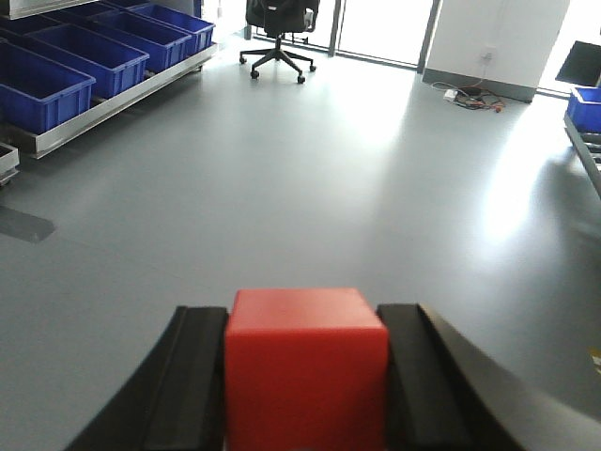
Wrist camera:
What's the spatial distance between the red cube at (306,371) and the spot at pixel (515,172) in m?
About 2.86 metres.
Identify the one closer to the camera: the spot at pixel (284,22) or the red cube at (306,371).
The red cube at (306,371).
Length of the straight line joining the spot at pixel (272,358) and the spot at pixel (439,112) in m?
About 3.51 metres.
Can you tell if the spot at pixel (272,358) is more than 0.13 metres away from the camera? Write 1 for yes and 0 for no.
0
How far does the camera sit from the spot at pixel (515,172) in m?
About 2.66 metres.
